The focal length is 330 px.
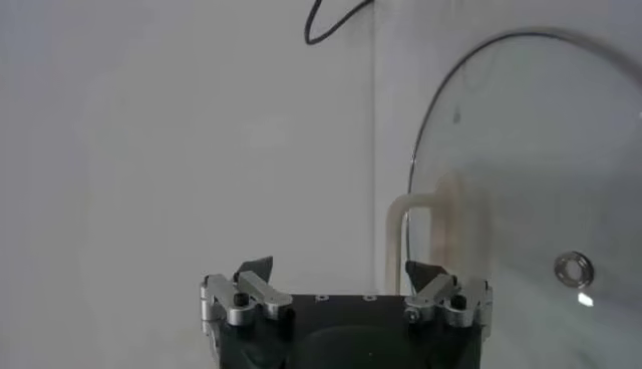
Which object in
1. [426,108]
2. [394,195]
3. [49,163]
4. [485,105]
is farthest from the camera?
[49,163]

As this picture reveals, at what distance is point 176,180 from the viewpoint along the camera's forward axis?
0.513m

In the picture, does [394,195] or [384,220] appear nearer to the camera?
[394,195]

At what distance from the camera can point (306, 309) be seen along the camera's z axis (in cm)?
15.7

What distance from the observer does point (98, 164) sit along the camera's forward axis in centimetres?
49.6

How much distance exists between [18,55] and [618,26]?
65.2 centimetres

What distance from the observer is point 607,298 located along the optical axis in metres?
0.143

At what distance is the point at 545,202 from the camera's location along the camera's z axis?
0.563 feet

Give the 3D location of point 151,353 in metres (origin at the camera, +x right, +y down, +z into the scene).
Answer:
(-0.279, 0.269, 0.540)

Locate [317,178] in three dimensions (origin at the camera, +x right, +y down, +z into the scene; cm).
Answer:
(-0.6, -1.8, 53.6)

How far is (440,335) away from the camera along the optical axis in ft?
0.454

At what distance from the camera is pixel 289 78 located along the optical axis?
1.685ft

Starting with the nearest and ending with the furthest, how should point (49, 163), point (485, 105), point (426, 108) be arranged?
point (485, 105)
point (426, 108)
point (49, 163)

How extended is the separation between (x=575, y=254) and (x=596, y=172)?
4.0cm

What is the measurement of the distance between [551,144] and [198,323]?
551 millimetres

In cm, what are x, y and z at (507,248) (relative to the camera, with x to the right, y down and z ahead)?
(11.5, 3.6, 20.3)

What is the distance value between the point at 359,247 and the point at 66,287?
46.7 centimetres

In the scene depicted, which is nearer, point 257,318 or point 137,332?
point 257,318

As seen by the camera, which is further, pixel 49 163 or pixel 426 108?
pixel 49 163

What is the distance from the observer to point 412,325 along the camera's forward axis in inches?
5.71

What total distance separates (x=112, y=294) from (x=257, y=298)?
48.3 cm

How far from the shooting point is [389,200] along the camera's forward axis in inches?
17.93

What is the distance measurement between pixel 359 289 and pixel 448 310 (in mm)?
431
